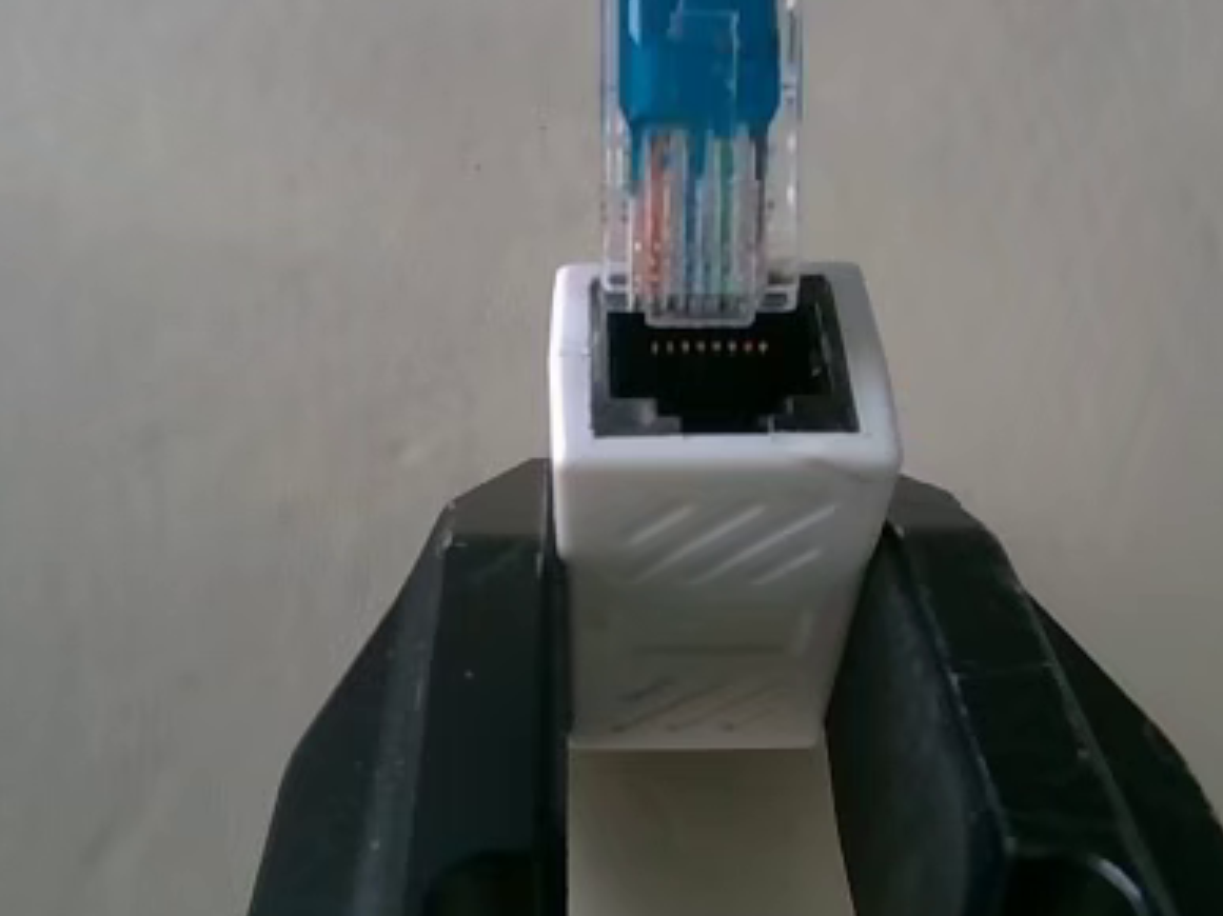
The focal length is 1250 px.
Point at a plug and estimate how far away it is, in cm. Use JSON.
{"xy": [699, 150], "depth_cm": 7.4}
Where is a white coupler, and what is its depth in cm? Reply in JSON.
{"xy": [712, 525], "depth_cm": 7.8}
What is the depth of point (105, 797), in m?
0.095
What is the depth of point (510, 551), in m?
0.078
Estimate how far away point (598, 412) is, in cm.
7.8
